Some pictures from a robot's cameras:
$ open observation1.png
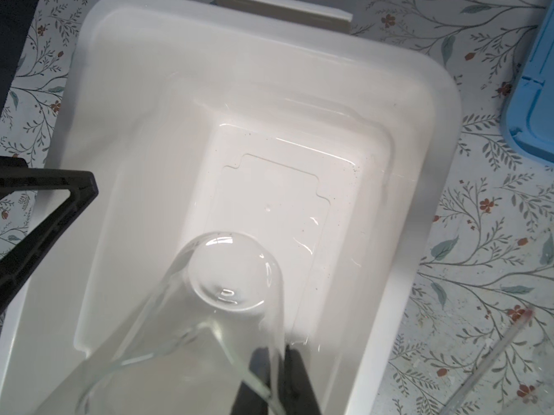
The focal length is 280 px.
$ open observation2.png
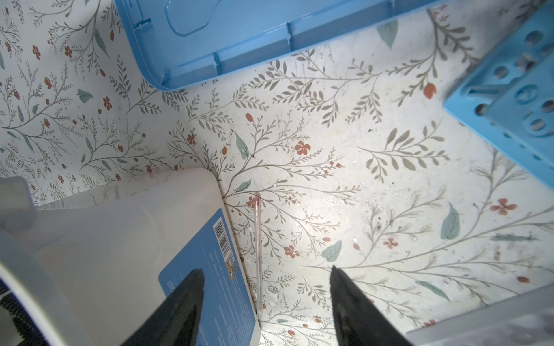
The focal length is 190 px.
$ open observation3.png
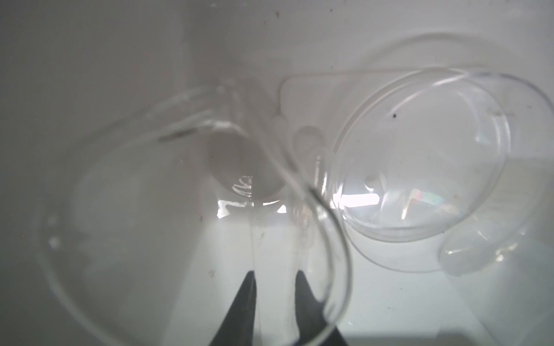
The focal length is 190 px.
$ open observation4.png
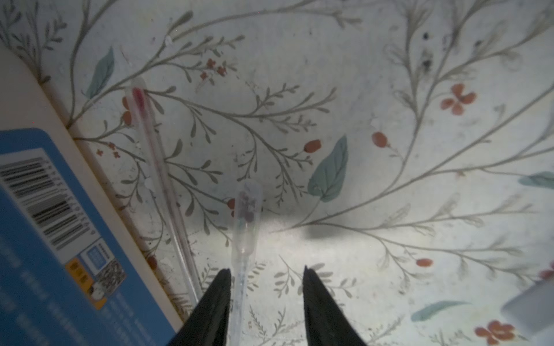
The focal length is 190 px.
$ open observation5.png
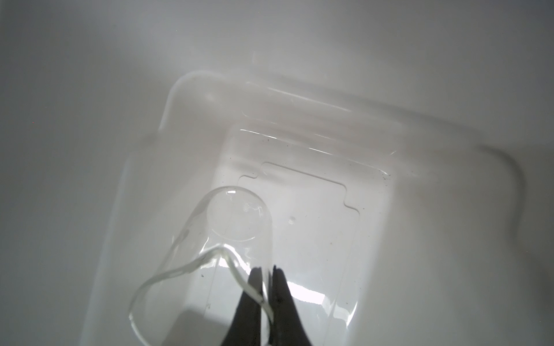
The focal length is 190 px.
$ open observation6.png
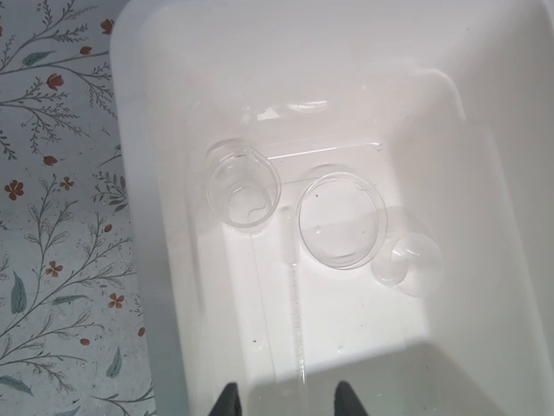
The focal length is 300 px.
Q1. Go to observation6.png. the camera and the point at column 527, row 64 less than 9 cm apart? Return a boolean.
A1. False

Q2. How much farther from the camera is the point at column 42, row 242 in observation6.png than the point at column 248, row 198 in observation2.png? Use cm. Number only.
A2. 4.3

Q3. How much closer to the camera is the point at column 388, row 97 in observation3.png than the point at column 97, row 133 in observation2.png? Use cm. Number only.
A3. 20.9

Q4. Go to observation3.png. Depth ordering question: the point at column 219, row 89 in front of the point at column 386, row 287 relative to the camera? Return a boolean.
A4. True

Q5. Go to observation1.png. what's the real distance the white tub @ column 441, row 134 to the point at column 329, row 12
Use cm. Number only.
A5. 9.7

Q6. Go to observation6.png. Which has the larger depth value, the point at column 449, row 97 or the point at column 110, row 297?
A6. point at column 110, row 297

